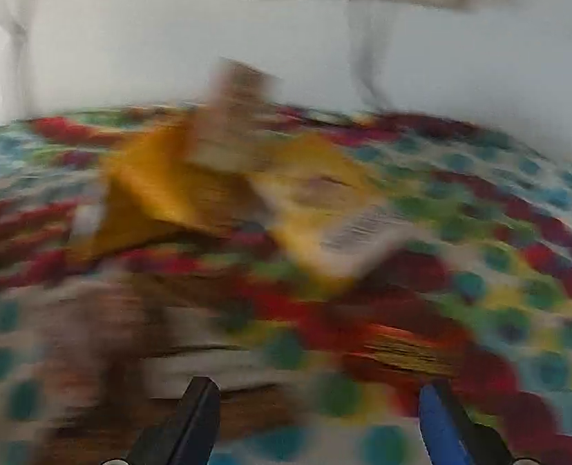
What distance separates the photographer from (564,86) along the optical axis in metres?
0.280

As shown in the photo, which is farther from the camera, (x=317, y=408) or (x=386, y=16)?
(x=386, y=16)

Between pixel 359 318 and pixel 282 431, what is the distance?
7.3cm

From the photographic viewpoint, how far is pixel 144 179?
0.705 ft

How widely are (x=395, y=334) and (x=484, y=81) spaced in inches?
8.90

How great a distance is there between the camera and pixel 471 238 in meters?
0.253

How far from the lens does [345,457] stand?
16.3 centimetres

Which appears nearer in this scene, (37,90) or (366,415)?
(366,415)

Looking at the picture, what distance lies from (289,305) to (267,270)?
0.029 meters

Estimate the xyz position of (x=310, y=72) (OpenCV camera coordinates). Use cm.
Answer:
(1.9, -13.5, 33.9)

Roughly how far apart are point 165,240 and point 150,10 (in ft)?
0.708

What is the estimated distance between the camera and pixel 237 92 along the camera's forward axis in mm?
220

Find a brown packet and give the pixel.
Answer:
[97, 353]

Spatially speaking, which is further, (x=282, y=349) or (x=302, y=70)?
(x=302, y=70)

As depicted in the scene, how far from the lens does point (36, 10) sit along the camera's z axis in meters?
0.337

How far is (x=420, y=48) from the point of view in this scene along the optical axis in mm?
301

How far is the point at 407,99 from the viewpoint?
334 millimetres

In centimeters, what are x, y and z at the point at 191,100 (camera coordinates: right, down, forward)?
(-8.9, -12.5, 38.0)
